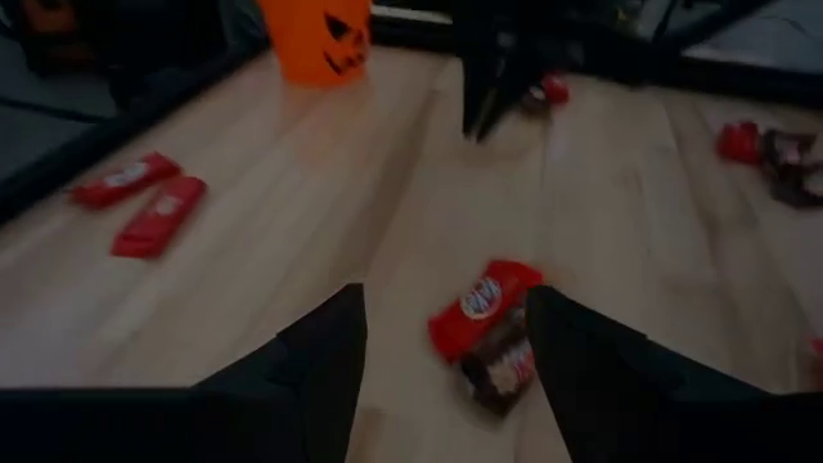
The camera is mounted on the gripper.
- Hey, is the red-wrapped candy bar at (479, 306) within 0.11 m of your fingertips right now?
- No
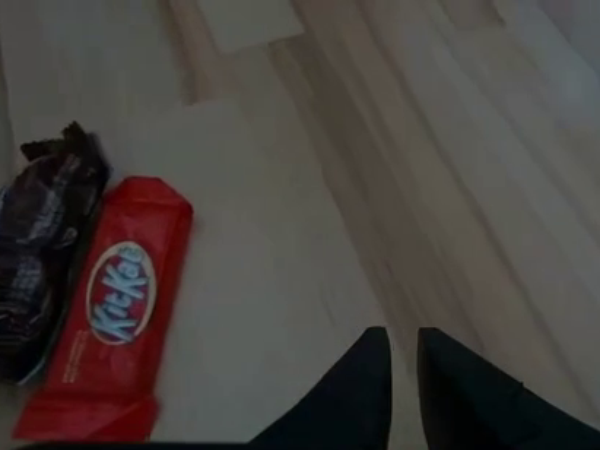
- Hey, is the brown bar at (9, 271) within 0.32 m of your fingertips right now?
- Yes
